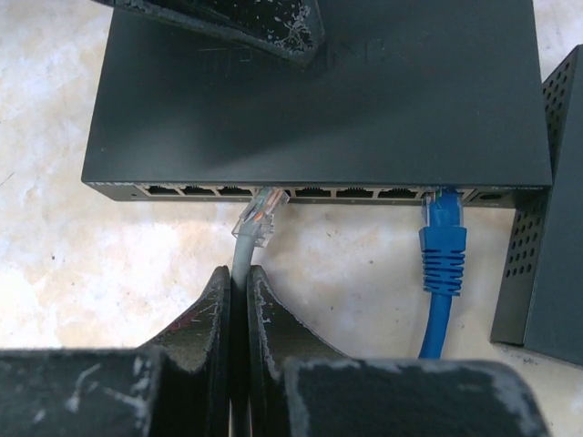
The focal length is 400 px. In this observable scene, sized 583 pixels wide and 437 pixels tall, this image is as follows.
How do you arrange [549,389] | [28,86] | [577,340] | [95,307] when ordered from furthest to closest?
[28,86] → [95,307] → [549,389] → [577,340]

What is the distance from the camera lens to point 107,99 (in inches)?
5.60

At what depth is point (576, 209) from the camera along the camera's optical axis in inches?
4.82

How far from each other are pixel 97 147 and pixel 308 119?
0.077m

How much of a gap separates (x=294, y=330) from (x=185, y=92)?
3.81 inches

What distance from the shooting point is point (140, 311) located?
15.2 centimetres

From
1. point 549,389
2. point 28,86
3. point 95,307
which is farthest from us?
point 28,86

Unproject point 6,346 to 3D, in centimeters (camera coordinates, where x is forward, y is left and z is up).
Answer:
(15.4, 12.0, -5.4)

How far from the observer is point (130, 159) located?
13.6cm

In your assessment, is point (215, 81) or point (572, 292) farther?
point (215, 81)

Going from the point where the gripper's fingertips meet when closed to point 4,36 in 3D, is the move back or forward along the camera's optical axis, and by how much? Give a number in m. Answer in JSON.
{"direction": "forward", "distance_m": 0.048}

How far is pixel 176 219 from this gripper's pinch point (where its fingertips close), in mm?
39

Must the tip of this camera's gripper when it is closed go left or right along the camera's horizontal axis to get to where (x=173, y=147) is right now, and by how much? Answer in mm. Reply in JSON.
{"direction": "left", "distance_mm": 23}

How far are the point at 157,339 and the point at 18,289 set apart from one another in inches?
4.72

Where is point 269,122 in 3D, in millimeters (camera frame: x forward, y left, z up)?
(135, 8, 33)

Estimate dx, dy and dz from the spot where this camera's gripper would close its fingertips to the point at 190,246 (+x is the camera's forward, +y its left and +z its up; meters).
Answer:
(0.010, 0.023, 0.010)

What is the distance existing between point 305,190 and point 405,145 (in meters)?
0.037

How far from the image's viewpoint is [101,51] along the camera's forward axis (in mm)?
186

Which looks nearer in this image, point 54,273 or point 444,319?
point 444,319

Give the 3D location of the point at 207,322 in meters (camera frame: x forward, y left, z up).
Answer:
(0.089, 0.020, -0.024)

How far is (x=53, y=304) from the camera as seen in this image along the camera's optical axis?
0.157 metres

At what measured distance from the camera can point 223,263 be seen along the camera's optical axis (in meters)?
0.154

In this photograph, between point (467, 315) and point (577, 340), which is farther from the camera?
point (467, 315)

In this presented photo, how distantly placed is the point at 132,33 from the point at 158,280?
0.099 meters

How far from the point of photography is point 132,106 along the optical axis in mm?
141

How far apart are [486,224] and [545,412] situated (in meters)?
0.063

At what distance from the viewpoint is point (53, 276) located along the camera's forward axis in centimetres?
16.0
